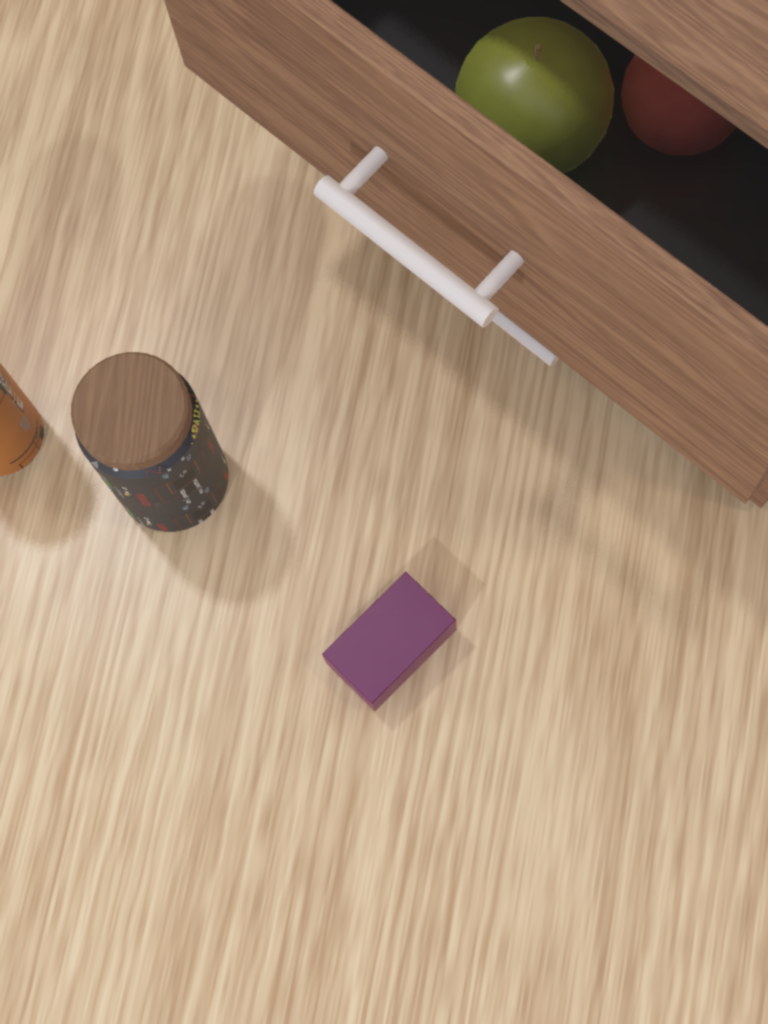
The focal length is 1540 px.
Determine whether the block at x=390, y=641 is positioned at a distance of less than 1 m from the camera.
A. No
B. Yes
B. Yes
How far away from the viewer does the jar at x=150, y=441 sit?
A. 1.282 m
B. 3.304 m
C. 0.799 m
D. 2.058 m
C. 0.799 m
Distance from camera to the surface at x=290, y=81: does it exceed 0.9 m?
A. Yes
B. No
B. No
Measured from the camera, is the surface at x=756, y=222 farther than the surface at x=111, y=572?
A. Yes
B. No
B. No
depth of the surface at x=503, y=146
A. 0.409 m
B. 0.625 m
B. 0.625 m
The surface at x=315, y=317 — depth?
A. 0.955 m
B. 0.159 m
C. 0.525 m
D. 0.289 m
A. 0.955 m
